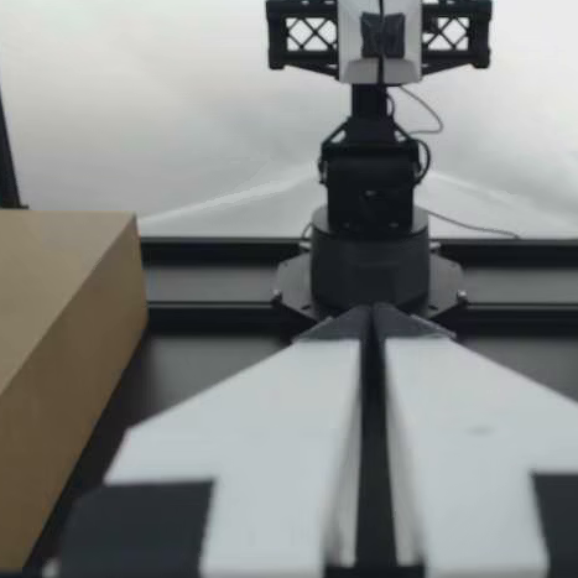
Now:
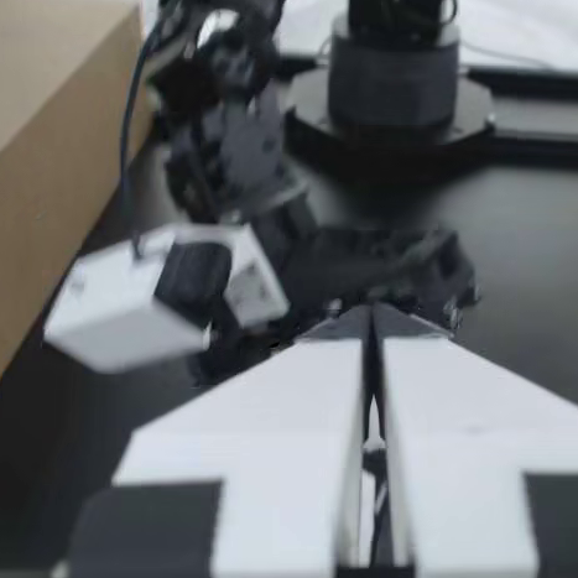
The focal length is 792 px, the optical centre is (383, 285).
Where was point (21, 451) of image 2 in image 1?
out of view
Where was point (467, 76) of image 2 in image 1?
[438, 252]
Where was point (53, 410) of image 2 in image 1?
out of view
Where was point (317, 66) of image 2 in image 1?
[300, 251]
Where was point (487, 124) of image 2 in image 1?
[459, 299]
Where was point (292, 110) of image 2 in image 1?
[278, 297]
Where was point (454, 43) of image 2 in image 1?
[426, 226]
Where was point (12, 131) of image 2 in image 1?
[26, 356]
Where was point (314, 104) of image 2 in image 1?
[299, 292]
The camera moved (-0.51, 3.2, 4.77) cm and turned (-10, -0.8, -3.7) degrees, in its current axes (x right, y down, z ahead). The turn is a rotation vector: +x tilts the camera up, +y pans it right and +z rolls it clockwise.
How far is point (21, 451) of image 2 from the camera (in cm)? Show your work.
Match in image 1: out of view, so can't triangulate
Depth by eye ≈ 42.7 cm
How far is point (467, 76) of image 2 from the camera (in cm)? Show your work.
Match in image 1: (438, 252)
Lens distortion: small
Corrected for the turn = (438, 252) rotated by (10, 0.8, 3.7) degrees = (457, 115)
Parallax in y = 115 - 76 = 39 px
Pixels from centre = 115 - 285 = -170 px
Depth = (focal length · move down - pixels from centre · move ahead) / parallax = (792 · 3.2 - (-170) · 4.77) / 39 = (2534.4 - (-810.9)) / 39 = 3345.3 / 39 = 85.8 cm
